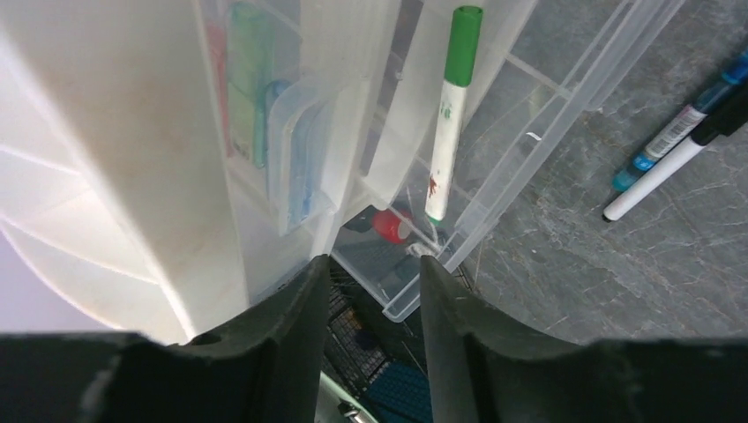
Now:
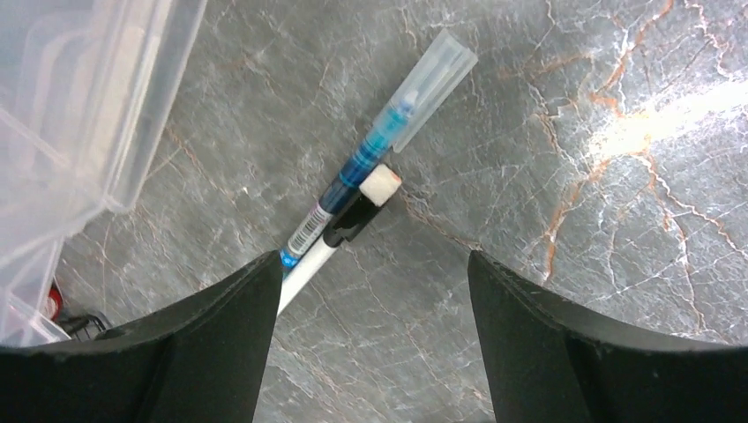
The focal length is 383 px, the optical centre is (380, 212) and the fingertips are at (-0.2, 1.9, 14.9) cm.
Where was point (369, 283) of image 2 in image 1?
[733, 180]
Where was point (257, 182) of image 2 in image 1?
[614, 101]
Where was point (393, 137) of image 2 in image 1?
out of view
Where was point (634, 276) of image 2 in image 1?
out of view
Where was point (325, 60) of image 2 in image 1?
out of view
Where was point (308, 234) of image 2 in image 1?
[673, 137]
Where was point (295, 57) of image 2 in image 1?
out of view
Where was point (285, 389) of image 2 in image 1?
[609, 290]
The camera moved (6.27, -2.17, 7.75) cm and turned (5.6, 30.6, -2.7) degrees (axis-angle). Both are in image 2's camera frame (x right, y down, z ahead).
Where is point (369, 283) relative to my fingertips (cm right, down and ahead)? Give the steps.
In image 1: (733, 180)
Lens distortion: small
With the camera's turn undone = (733, 180) rotated by (-5.6, -30.6, 2.7) degrees = (462, 230)
Shift in x = 462 - 369 = 93 px
Pixels from centre = 462 - 380 = 82 px
Depth = (focal length * move right - pixels from centre * move ahead) / shift = (383 * 6.27 - 82 * 7.75) / 93 = (2401.41 - 635.5) / 93 = 1765.91 / 93 = 19.0 cm
Right of the camera = (x - centre x) * depth / focal length = (369 - 380) * 19.0 / 383 = -0.5 cm
Down from the camera = (y - centre y) * depth / focal length = (283 - 212) * 19.0 / 383 = 3.5 cm
Offset = (right, down, depth) - fingertips = (-0.5, 3.5, 19.0) - (-0.2, 1.9, 14.9) = (-0.3, 1.6, 4.1) cm
Is that point where the fingertips would close? no
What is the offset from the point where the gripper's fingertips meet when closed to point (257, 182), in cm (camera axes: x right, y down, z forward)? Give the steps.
In image 1: (614, 101)
Lens distortion: small
With the camera's turn undone = (614, 101) rotated by (-5.6, -30.6, 2.7) degrees = (387, 159)
Shift in x = 387 - 257 = 130 px
Pixels from centre = 387 - 380 = 7 px
Depth = (focal length * move right - pixels from centre * move ahead) / shift = (383 * 6.27 - 7 * 7.75) / 130 = (2401.41 - 54.25) / 130 = 2347.16 / 130 = 18.1 cm
Right of the camera = (x - centre x) * depth / focal length = (257 - 380) * 18.1 / 383 = -5.8 cm
Down from the camera = (y - centre y) * depth / focal length = (182 - 212) * 18.1 / 383 = -1.4 cm
Offset = (right, down, depth) - fingertips = (-5.8, -1.4, 18.1) - (-0.2, 1.9, 14.9) = (-5.6, -3.3, 3.2) cm
Is that point where the fingertips would close? no
